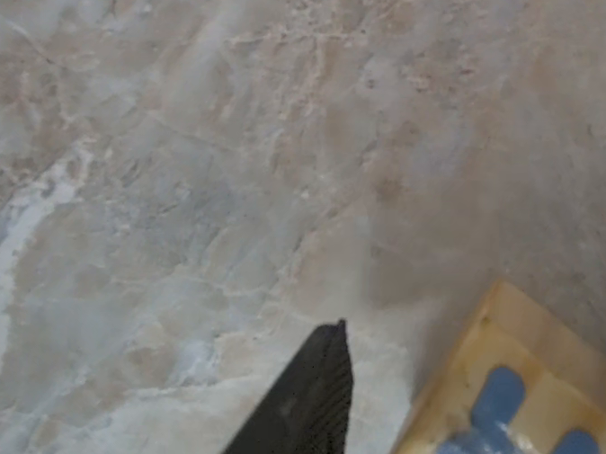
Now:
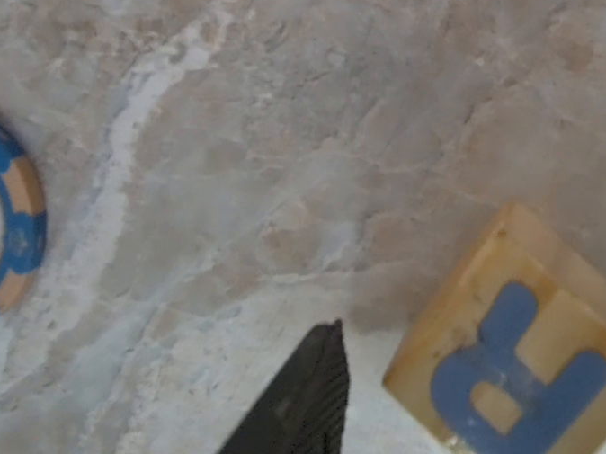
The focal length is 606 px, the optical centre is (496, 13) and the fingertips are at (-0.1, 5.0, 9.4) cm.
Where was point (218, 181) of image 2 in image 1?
[87, 303]
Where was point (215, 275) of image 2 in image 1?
[88, 389]
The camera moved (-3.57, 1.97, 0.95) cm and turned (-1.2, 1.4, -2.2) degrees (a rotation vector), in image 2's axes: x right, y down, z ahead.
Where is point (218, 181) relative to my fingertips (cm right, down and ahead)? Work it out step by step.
In image 1: (87, 303)
Lens distortion: small
Corrected for the turn = (87, 303) rotated by (1.2, -1.4, 2.2) degrees = (58, 276)
Parallax in x = 58 - 218 = -160 px
Pixels from centre = 58 - 496 = -438 px
Depth = (focal length * move right - pixels from centre * move ahead) / parallax = (606 * (-3.57) - (-438) * 0.95) / (-160) = (-2163.42 - (-416.1)) / (-160) = -1747.32 / (-160) = 10.9 cm
Right of the camera ≈ -5.0 cm
Down from the camera ≈ 2.8 cm
From the fingertips = (right, down, depth) - fingertips = (-5.0, 2.8, 10.9) - (-0.1, 5.0, 9.4) = (-4.9, -2.2, 1.5) cm
Would closing now pinch that exact spot? no
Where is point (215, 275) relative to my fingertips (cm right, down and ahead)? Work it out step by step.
In image 1: (88, 389)
Lens distortion: small
Corrected for the turn = (88, 389) rotated by (1.2, -1.4, 2.2) degrees = (57, 362)
Parallax in x = 57 - 215 = -158 px
Pixels from centre = 57 - 496 = -439 px
Depth = (focal length * move right - pixels from centre * move ahead) / parallax = (606 * (-3.57) - (-439) * 0.95) / (-158) = (-2163.42 - (-417.05)) / (-158) = -1746.37 / (-158) = 11.1 cm
Right of the camera ≈ -5.1 cm
Down from the camera ≈ 4.4 cm
From the fingertips = (right, down, depth) - fingertips = (-5.1, 4.4, 11.1) - (-0.1, 5.0, 9.4) = (-5.0, -0.6, 1.7) cm
Would closing now pinch that exact spot? no
